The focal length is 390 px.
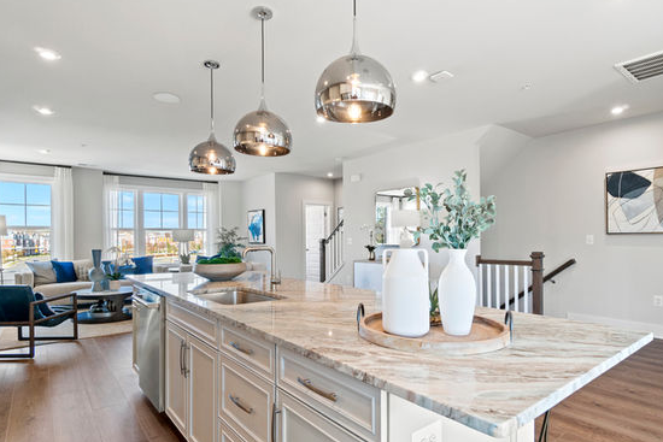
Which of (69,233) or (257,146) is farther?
(69,233)

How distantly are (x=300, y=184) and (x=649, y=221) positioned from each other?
6.14 meters

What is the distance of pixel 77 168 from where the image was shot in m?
7.69

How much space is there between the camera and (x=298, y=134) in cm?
522

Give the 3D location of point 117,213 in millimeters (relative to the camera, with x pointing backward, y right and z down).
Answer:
(-8115, -4402, -122)

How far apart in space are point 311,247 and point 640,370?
257 inches

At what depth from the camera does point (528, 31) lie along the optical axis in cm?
264

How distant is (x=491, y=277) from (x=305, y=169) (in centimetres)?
438

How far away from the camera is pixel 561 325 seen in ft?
4.60

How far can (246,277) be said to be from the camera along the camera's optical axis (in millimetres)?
3280

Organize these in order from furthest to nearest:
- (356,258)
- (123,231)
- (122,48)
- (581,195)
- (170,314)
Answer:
(123,231), (356,258), (581,195), (122,48), (170,314)

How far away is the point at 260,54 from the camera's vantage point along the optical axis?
3022mm

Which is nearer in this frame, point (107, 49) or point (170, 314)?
point (170, 314)

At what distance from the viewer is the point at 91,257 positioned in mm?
7740

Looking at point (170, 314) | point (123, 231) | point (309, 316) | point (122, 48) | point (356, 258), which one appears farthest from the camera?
point (123, 231)

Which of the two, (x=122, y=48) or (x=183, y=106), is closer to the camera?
(x=122, y=48)

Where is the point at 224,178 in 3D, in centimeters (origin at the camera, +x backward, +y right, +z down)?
(-928, -251, -97)

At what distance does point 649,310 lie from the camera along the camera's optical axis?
4.22 m

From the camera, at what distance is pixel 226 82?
3.52m

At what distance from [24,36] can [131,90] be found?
1.01 meters

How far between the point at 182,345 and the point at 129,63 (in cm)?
231

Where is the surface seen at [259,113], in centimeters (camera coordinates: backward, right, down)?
(-237, -43, -63)

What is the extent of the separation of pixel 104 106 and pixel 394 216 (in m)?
3.66
